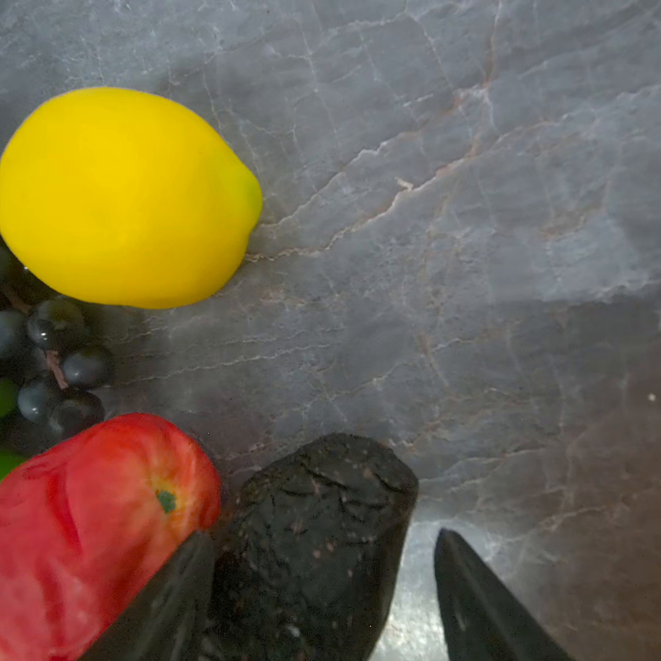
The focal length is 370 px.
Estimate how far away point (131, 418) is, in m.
0.125
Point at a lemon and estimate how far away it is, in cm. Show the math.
Location: (120, 194)
Opposite edges: (85, 301), (165, 98)
Size in the image = √((165 − 85)² + (301 − 98)²) = 218 px
Real size ≈ 6.6 cm
Distance = focal length × real size / size in the image = 370 × 6.6 / 218 = 11.2 cm
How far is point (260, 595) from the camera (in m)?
0.091
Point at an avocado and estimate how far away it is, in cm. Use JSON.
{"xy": [327, 481], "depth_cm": 10.3}
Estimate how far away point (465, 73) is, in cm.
13.8
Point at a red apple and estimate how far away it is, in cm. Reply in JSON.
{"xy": [75, 515], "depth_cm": 9.6}
